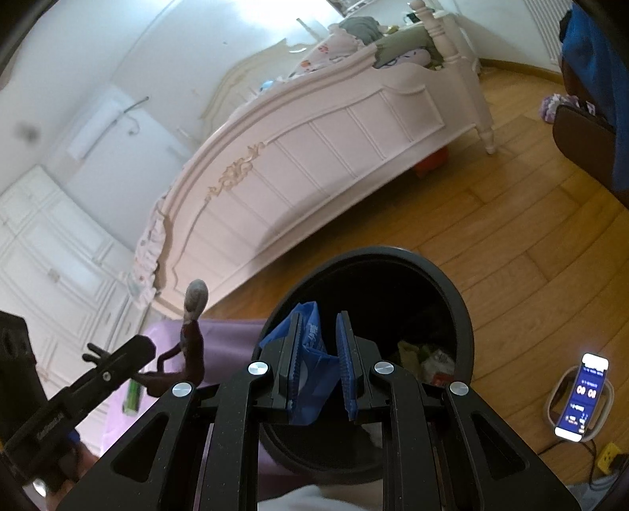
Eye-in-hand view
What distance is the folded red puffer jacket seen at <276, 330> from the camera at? The camera can't see the folded red puffer jacket from here.
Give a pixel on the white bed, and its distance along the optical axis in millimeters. <314, 157>, 828 millimetres
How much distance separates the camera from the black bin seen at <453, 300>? 191 millimetres
